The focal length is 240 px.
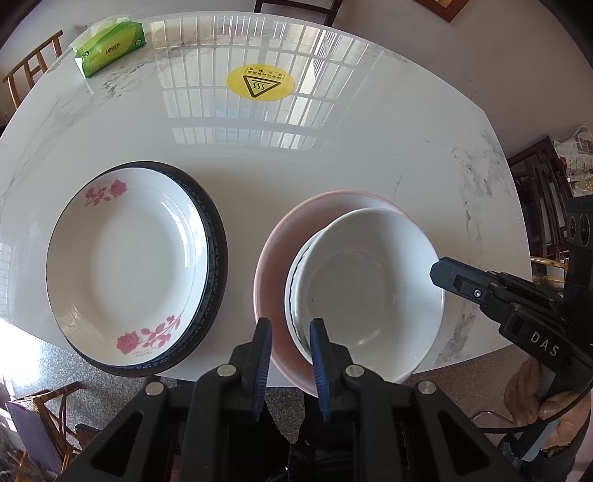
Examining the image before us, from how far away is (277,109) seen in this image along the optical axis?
276 mm

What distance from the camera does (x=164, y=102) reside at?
24.1cm

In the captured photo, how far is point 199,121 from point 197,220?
15.3 cm

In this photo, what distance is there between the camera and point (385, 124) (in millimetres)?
322

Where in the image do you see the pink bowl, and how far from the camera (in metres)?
(277, 257), 0.145 metres

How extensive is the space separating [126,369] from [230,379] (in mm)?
145

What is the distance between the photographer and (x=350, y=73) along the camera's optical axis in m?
0.345

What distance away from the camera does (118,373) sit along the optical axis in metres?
0.134

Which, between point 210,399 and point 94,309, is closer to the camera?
point 210,399

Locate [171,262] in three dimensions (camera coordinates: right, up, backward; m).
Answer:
(-0.107, -0.017, -0.184)

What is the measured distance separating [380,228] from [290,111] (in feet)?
0.695

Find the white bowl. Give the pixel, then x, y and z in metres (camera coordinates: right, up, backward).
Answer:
(366, 292), at (0.053, -0.038, -0.172)

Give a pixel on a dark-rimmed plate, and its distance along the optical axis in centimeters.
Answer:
(215, 257), 17.5 centimeters

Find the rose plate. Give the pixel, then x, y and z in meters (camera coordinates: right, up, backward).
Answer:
(126, 260), at (-0.152, -0.014, -0.174)

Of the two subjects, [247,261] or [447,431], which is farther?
[247,261]

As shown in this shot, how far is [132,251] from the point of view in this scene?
0.177 meters

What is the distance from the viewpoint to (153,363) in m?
0.142

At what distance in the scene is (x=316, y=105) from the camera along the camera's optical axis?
0.295 m

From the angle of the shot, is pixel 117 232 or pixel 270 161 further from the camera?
pixel 270 161

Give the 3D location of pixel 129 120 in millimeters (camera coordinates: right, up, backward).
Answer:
(-211, 162, -223)

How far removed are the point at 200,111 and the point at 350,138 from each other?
0.641ft
